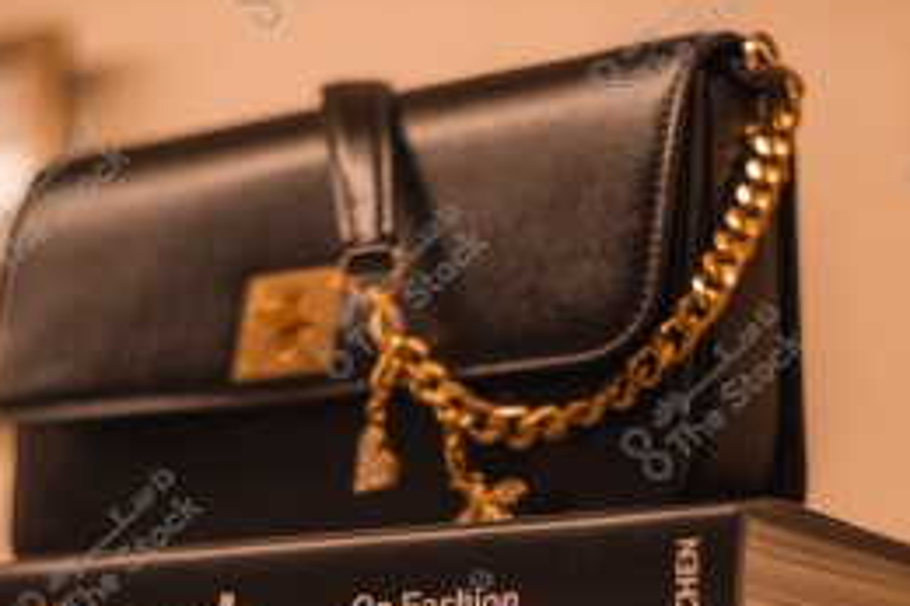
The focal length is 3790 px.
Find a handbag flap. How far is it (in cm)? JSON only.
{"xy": [467, 208], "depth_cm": 102.5}
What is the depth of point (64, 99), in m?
1.259
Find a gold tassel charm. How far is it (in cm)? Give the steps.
Location: (376, 425)
Opposite edges: (365, 495), (390, 331)
Apparent span = √((390 - 365)² + (495 - 331)²) = 166 px
Actual span ≈ 4.4 cm
Distance = focal length · actual span / apparent span = 3790 · 4.4 / 166 = 100.5 cm
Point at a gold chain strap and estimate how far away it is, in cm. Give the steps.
Location: (631, 373)
Opposite edges: (362, 492), (799, 120)
Apparent span = √((799 - 362)² + (492 - 120)²) = 574 px
Actual span ≈ 15.1 cm
Distance = focal length · actual span / apparent span = 3790 · 15.1 / 574 = 99.7 cm
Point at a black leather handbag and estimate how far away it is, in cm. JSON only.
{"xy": [418, 310], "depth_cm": 101.8}
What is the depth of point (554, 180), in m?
1.013
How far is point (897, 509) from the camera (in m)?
1.121
